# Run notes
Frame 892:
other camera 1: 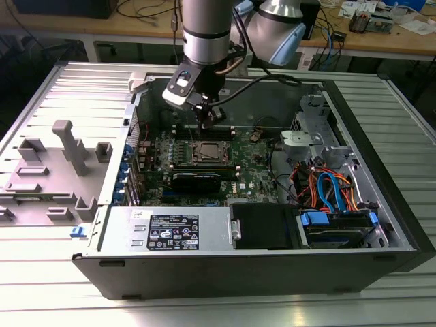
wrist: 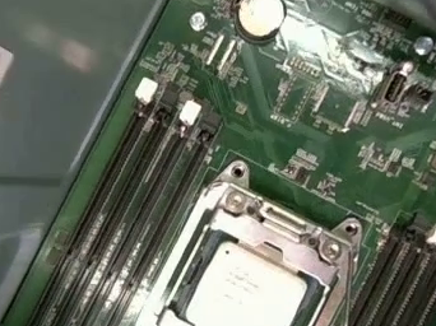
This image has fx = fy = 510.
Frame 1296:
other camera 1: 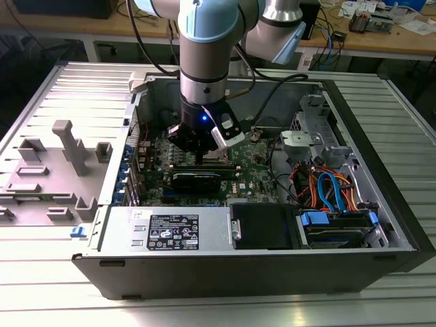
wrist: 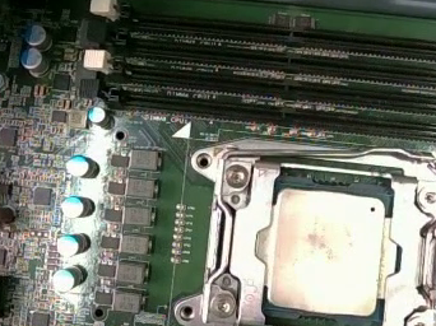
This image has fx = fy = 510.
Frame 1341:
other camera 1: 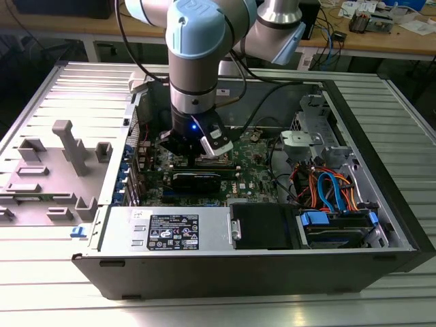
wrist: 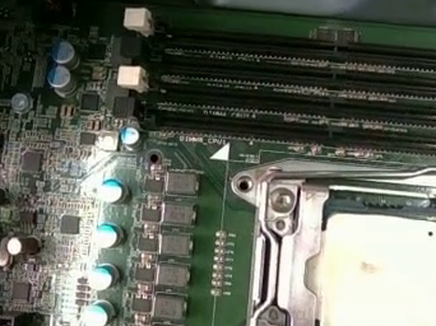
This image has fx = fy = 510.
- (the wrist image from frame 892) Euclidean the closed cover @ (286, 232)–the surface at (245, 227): 1.8cm
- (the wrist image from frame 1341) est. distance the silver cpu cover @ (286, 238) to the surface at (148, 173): 5.2cm
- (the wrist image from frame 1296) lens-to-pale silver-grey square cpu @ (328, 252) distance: 17.8cm
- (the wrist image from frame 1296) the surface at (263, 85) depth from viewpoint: 18.9cm
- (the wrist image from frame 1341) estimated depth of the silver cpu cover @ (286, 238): 16.7cm
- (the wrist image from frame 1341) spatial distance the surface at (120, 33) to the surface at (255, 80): 5.2cm
